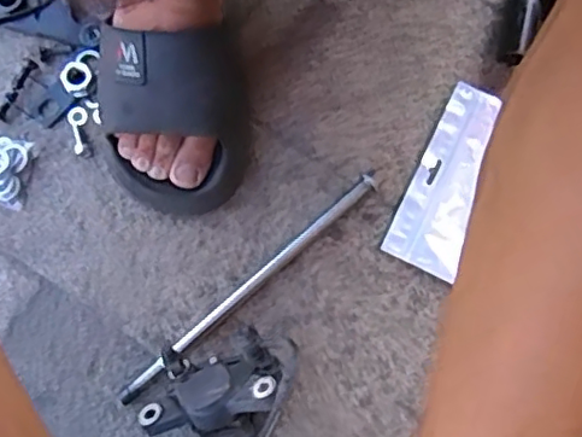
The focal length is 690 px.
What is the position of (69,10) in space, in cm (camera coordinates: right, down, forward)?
(-18.8, -17.6, 58.9)

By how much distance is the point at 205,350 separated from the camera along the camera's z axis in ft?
1.777

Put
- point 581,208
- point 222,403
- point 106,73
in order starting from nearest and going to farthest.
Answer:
point 581,208
point 222,403
point 106,73

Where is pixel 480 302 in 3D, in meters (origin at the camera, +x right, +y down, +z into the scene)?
(0.063, 0.028, 0.228)

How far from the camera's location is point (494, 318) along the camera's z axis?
22.4 centimetres

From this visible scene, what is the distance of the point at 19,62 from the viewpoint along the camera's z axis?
0.586 m

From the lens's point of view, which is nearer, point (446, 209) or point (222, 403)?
point (222, 403)

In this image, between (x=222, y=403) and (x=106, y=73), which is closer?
(x=222, y=403)

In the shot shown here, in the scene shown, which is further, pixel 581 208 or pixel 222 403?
pixel 222 403

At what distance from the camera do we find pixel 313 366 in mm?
540

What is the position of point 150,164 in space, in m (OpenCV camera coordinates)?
(-0.110, -0.042, 0.545)

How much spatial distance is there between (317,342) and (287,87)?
21.2 centimetres

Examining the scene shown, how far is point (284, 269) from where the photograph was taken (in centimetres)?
55.4

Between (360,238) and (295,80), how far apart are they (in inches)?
5.71

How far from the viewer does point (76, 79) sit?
1.868ft

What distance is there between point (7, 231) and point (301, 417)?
0.278 m

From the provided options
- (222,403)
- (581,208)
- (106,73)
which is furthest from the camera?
(106,73)

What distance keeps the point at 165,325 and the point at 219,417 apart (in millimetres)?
107

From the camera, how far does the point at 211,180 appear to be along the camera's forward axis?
0.538 m

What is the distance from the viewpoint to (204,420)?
1.552 ft

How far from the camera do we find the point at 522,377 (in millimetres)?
217

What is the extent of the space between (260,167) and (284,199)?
0.034m

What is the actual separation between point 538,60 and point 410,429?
1.229 feet
